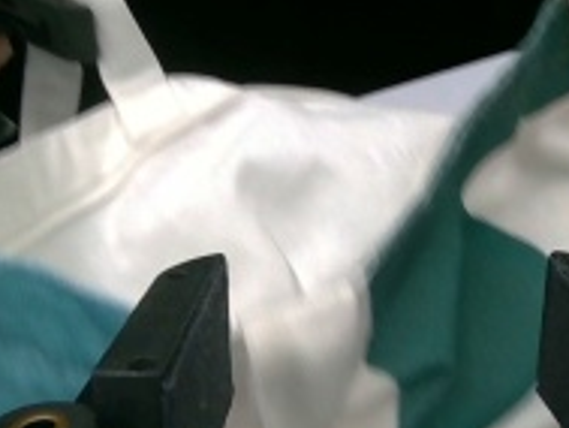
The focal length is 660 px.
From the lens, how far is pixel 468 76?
1.693 ft

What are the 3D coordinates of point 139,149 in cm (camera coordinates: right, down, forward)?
(-5.6, -2.5, 26.2)

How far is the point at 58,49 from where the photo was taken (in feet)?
0.878

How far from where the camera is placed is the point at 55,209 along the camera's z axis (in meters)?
0.247

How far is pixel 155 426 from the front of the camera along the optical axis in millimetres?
68

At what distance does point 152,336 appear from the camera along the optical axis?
0.075 metres

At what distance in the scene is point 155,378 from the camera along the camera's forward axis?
0.220 ft

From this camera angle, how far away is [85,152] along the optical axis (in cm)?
25.7

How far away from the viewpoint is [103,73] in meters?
0.268

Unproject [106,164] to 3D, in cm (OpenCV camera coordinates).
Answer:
(-6.7, -1.9, 25.7)

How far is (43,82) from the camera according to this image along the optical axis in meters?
0.288
